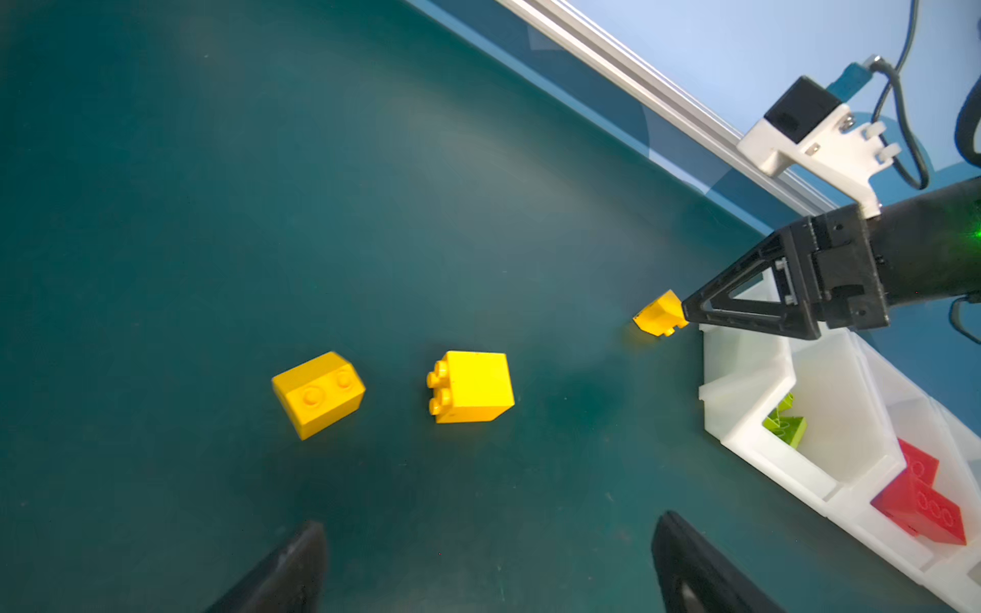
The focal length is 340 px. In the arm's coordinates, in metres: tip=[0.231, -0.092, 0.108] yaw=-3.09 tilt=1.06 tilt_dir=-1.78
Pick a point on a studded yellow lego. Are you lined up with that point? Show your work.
Studded yellow lego: at (471, 386)
Going straight down, the gripper lands at: (395, 543)
Gap right in the image ~ 0.026 m
Gap up in the image ~ 0.070 m
Image right, in the arm's axes = (cos(yaw), sin(yaw)) = (cos(-3.09), sin(-3.09)) = (-0.999, -0.052)
Image up, in the arm's axes = (-sin(yaw), cos(yaw)) = (0.052, -0.999)
Move = gap right * image right + gap up * image up = 0.026 * (-0.999, -0.052) + 0.070 * (0.052, -0.999) = (-0.022, -0.071) m
New position = tip + move = (0.231, -0.092) + (-0.022, -0.071) = (0.209, -0.163) m
Length of the move = sqrt((-0.022)**2 + (-0.071)**2) = 0.074 m
Lined up (within 0.02 m)? 0.074 >= 0.02, so no
